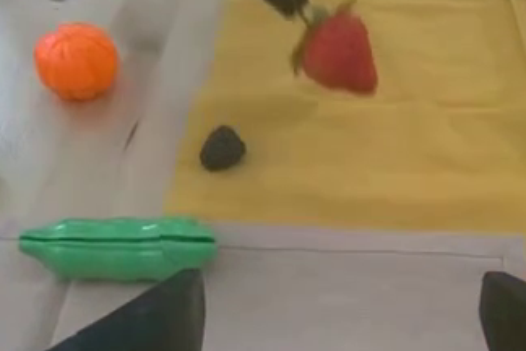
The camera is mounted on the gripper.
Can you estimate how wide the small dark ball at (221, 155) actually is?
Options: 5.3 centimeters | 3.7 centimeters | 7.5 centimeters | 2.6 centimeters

2.6 centimeters

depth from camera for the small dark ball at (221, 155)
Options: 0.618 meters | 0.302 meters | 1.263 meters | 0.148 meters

0.302 meters

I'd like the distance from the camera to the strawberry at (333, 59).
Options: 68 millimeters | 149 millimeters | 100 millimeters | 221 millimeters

221 millimeters

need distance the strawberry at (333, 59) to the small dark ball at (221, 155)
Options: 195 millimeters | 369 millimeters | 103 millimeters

103 millimeters

